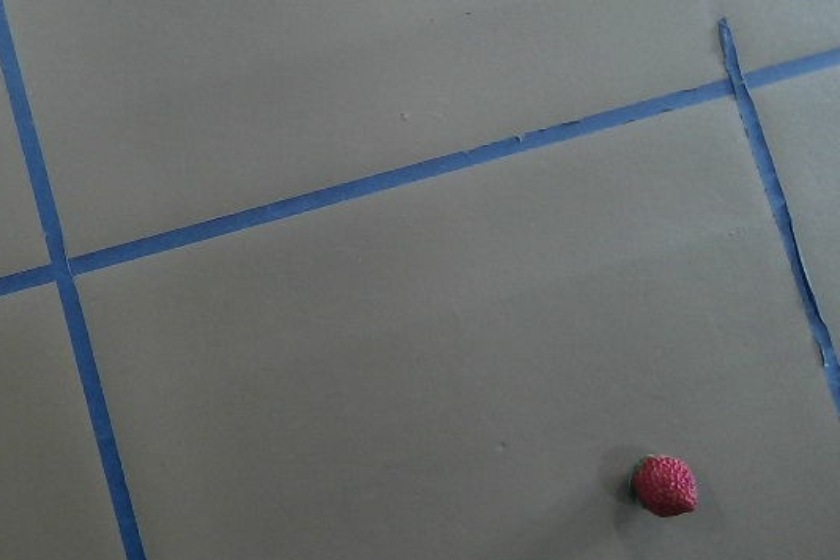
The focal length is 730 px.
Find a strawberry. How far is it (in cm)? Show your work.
Pixel: (662, 483)
Endpoints: (631, 486), (695, 486)
Apparent span = 695 - 631 = 64 px
True span ≈ 3.2 cm
Distance = focal length · true span / apparent span = 730 · 3.2 / 64 = 36.5 cm
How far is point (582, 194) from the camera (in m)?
0.416
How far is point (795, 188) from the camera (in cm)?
42.1
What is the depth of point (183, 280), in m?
0.404
